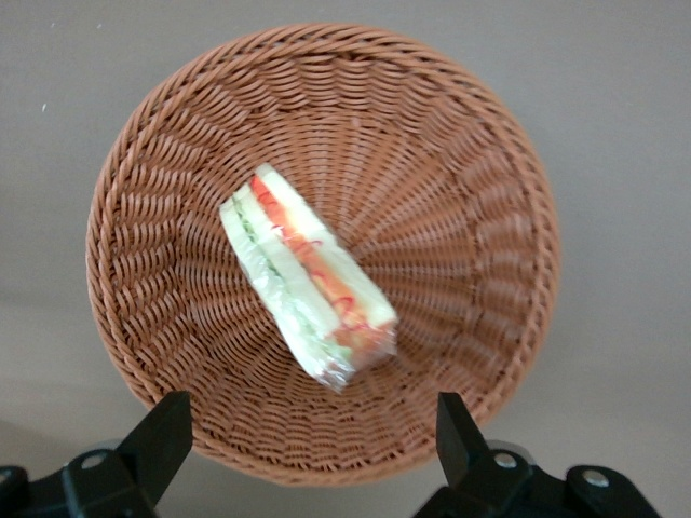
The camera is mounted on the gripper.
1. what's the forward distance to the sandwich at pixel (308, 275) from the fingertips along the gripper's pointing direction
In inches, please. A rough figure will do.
2 inches
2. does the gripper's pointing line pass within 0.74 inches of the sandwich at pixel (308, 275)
Nope
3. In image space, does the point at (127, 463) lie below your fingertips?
Yep
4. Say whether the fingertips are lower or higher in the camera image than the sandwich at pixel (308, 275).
Lower
